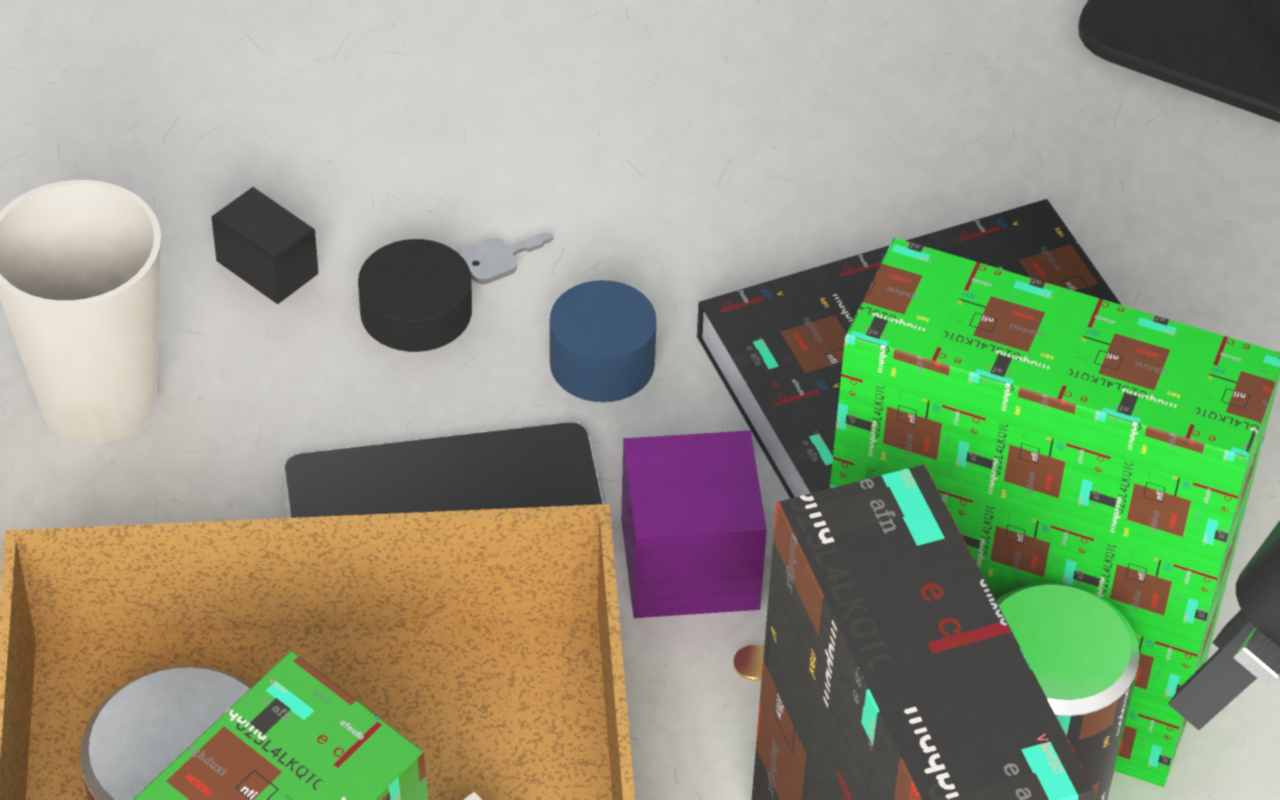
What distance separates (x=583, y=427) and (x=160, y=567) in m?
0.22

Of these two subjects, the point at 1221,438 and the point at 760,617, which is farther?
the point at 760,617

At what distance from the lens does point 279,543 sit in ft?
4.54

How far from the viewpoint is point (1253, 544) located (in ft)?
4.85

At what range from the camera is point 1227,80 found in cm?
166.9

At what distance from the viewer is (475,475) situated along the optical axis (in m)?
1.48

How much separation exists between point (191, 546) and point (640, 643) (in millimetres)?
206

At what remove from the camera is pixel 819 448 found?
1.48 metres

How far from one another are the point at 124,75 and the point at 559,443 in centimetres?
34.4

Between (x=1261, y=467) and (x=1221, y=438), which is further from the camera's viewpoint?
(x=1261, y=467)

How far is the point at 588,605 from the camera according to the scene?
4.705 ft

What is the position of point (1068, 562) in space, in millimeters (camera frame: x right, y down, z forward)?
(175, 66, 1304)

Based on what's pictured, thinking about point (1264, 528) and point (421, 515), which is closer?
point (421, 515)

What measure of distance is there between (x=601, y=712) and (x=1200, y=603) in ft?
0.90

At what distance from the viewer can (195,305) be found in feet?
5.13

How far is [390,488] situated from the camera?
4.850 ft

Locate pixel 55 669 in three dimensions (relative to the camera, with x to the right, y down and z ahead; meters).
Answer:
(-0.258, 0.119, 1.413)
